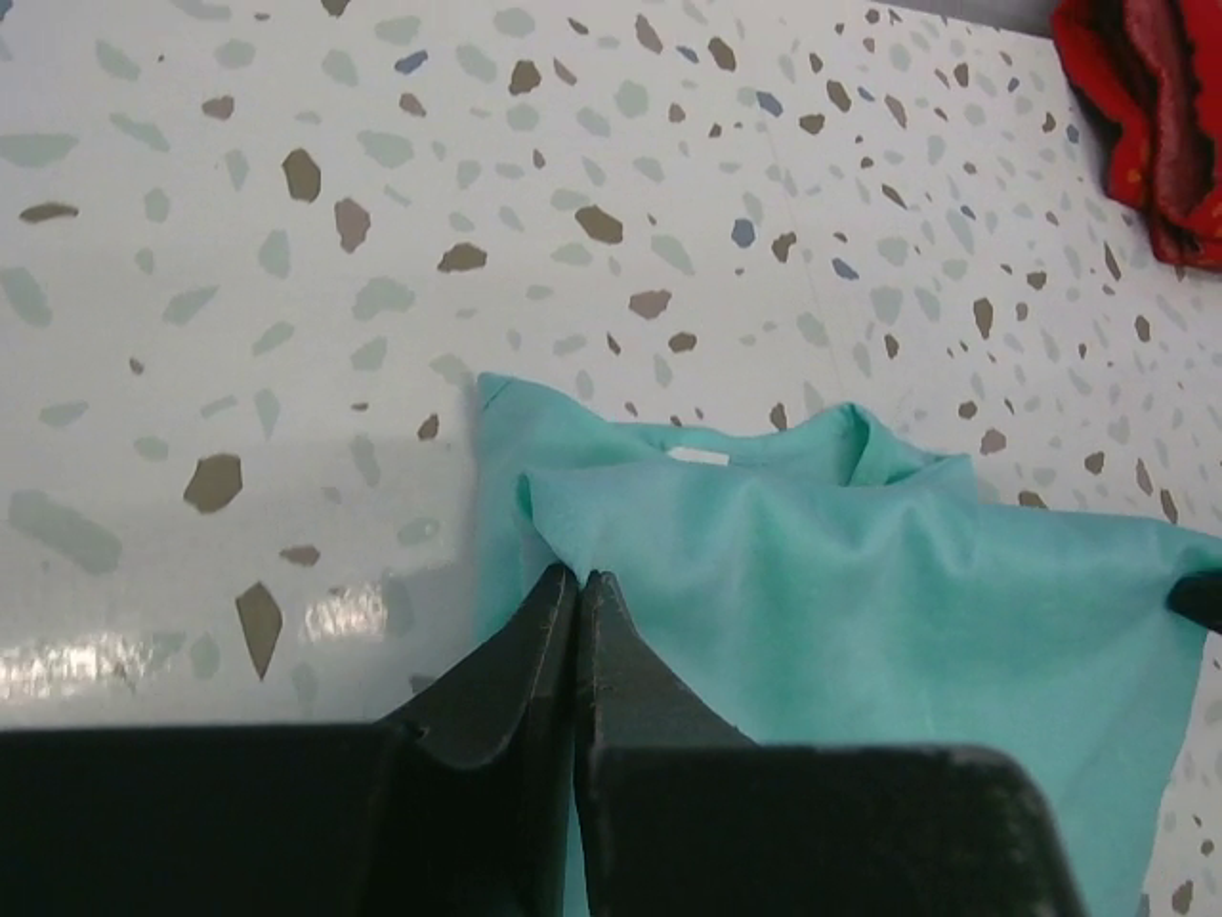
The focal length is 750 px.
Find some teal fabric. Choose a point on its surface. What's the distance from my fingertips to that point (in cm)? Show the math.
Where the fingertips would meet: at (582, 588), depth ≈ 14.8 cm
Teal fabric: at (829, 583), depth ≈ 20.7 cm
Ahead = object depth − fingertip depth = 20.7 − 14.8 = 5.9 cm
Right of the fingertips ≈ 6.6 cm
Down from the fingertips ≈ 0.9 cm
Distance = √(ahead² + right² + down²) = √(5.9² + 6.6² + 0.9²) = 8.9 cm
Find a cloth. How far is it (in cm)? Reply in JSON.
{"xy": [1138, 58], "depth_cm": 46.7}
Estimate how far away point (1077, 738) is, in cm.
24.3
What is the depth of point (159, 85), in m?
0.246
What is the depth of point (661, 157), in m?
0.327
